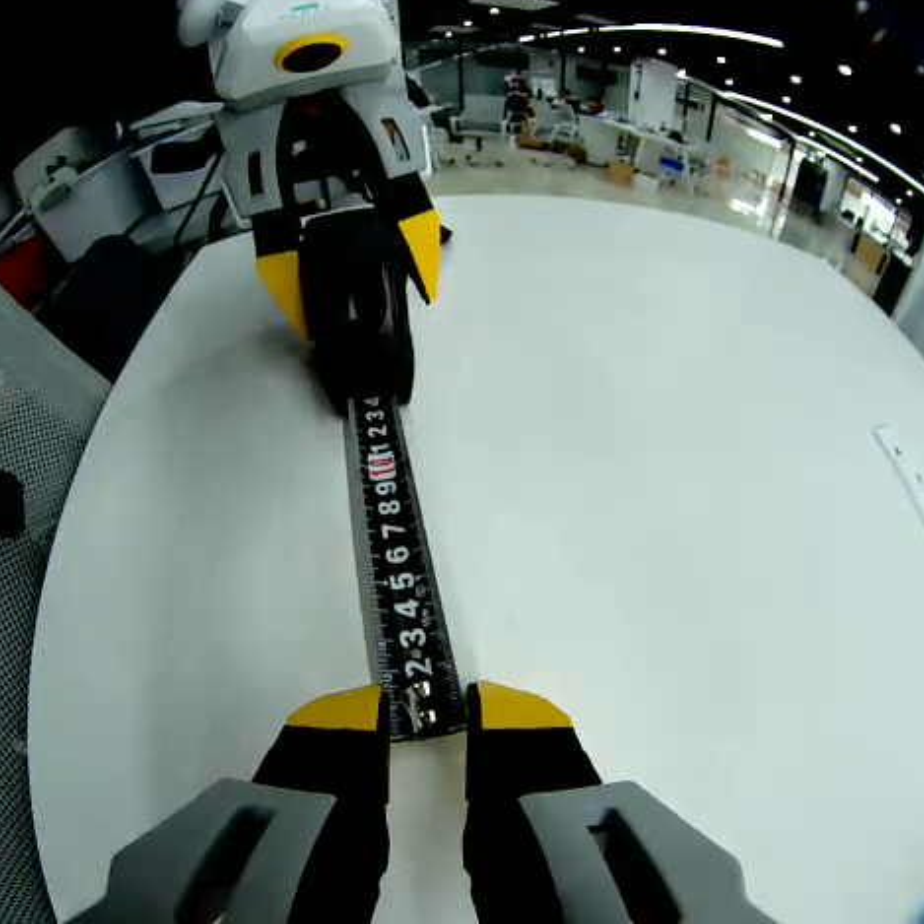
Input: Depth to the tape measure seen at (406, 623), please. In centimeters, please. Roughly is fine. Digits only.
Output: 13
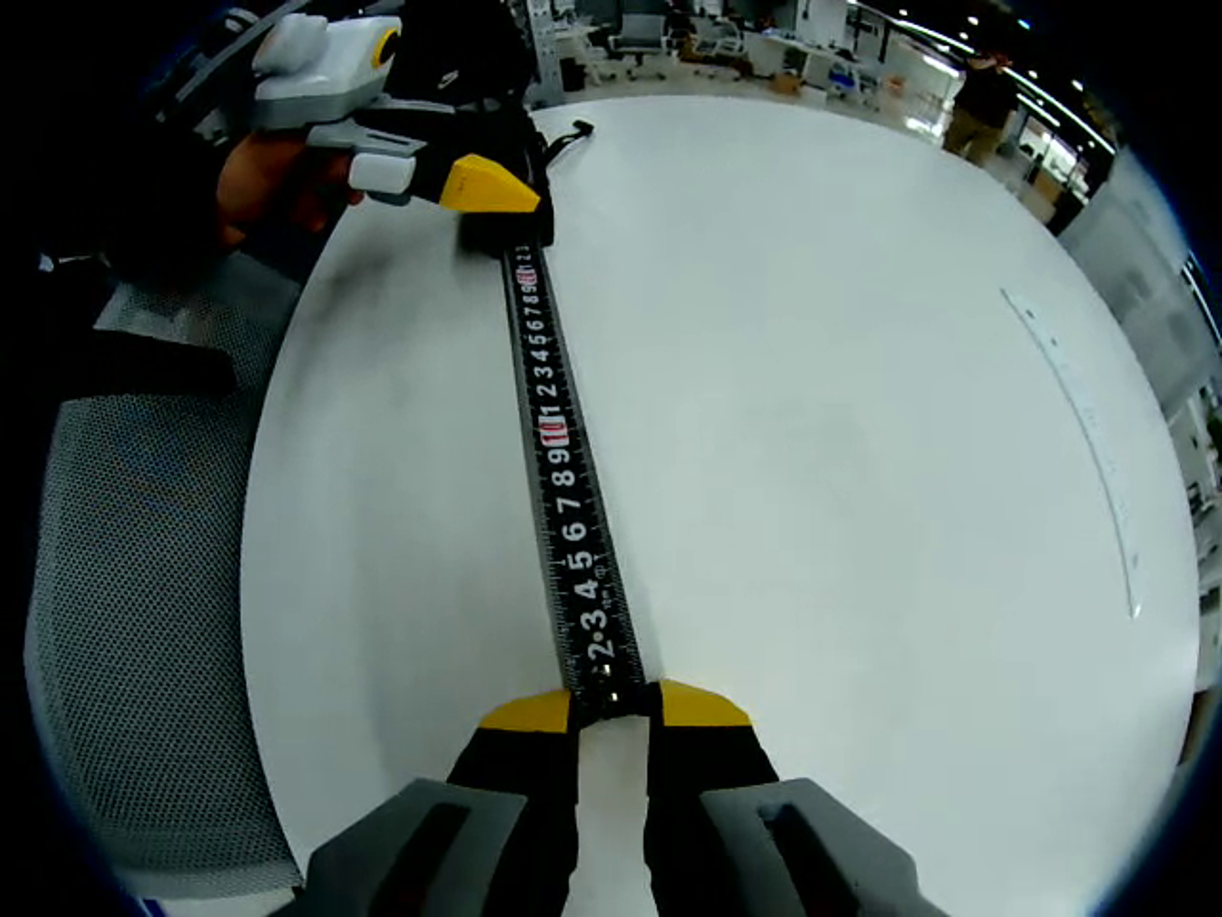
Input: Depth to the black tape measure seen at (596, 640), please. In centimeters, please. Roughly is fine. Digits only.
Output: 11
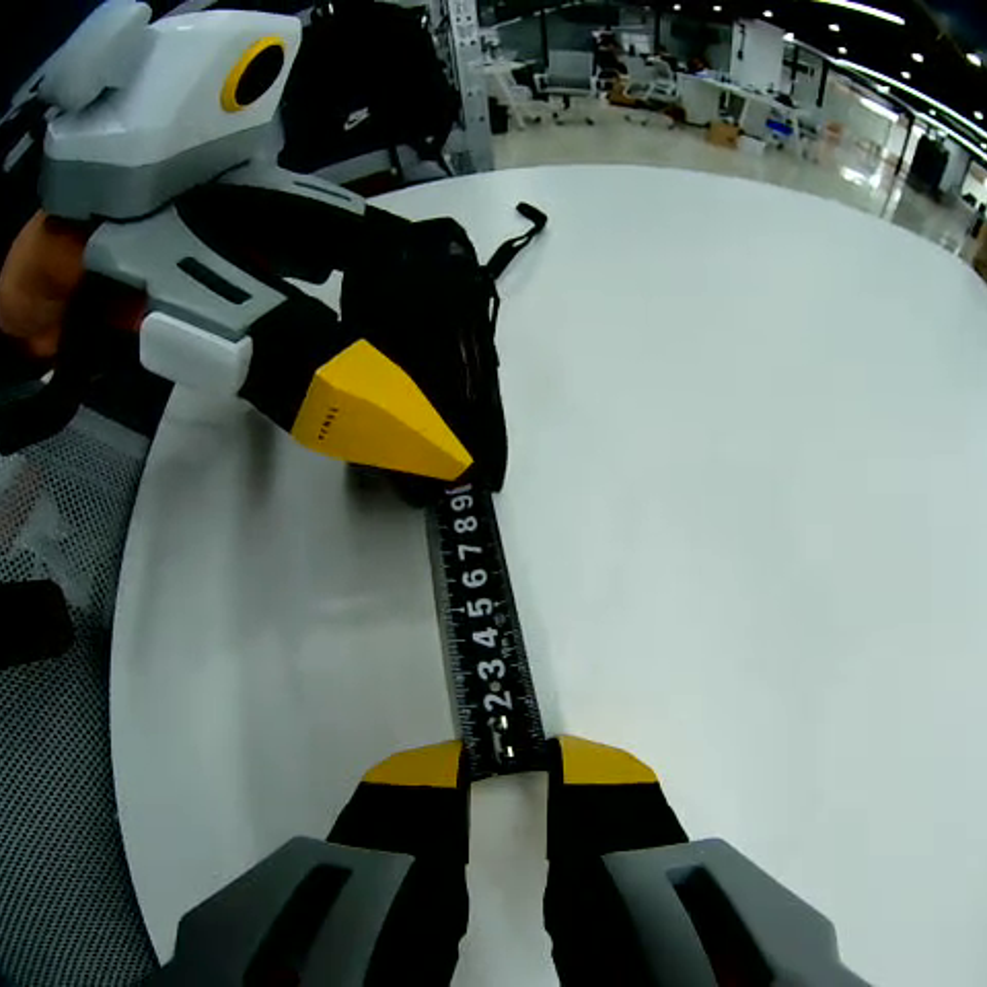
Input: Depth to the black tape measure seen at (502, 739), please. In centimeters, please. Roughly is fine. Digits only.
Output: 11
